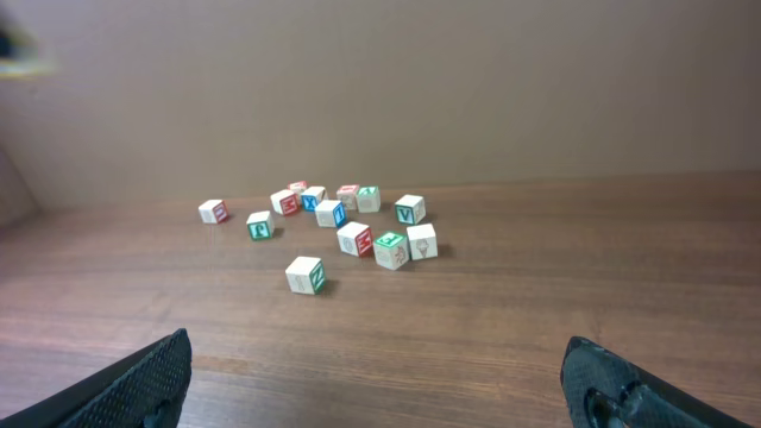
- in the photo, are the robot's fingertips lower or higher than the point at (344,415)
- In the photo, the robot's fingertips appear higher than the point at (344,415).
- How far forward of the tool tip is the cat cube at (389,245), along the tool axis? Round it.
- 31 centimeters.
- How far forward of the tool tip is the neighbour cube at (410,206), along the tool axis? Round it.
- 40 centimeters.
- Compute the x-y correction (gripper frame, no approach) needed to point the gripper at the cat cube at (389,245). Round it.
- 1 centimeter to the right / 14 centimeters down.
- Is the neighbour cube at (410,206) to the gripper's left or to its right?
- Right.
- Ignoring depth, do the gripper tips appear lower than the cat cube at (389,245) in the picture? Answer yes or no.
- Yes.
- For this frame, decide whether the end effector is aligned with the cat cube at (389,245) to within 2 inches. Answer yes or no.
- No.
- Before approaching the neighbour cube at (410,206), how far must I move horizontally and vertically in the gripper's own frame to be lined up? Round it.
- 4 centimeters to the right / 14 centimeters down.
